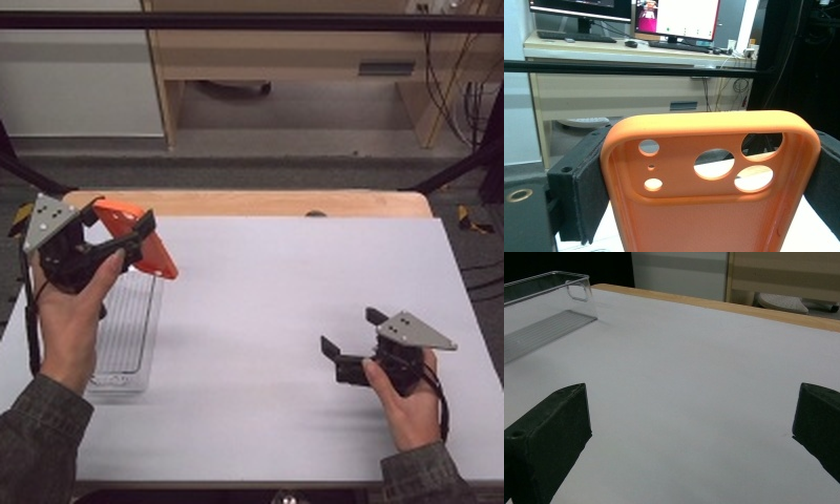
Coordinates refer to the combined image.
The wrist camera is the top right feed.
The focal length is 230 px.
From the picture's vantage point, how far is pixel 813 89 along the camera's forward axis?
1.456 m

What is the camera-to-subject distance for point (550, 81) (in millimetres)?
1258

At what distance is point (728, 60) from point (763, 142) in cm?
63.4

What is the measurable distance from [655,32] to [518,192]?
1.806m

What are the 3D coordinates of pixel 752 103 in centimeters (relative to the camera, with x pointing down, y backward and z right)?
(-15.2, -151.5, 54.3)

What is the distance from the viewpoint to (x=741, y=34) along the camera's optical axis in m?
3.157

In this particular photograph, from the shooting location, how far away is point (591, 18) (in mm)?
1553

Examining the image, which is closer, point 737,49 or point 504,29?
point 504,29

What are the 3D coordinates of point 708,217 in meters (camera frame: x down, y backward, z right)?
(0.037, -0.092, 0.015)

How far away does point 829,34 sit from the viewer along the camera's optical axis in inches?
50.88

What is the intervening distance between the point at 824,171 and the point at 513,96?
4.654 ft

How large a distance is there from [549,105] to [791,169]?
4.739 ft

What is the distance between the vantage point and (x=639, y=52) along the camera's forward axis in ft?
4.472

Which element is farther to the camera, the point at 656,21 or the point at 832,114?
the point at 656,21

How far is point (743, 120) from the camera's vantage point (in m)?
0.068

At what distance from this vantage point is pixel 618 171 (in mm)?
80

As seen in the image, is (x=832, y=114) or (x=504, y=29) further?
(x=832, y=114)
